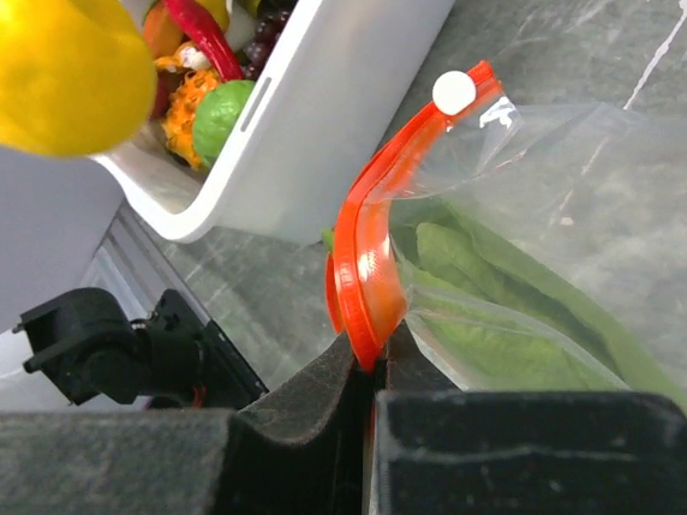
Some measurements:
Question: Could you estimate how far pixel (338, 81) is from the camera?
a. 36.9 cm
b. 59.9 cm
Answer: a.

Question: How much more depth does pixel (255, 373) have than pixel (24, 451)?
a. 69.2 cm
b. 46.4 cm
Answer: b.

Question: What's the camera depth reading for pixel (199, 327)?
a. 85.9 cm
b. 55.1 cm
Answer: b.

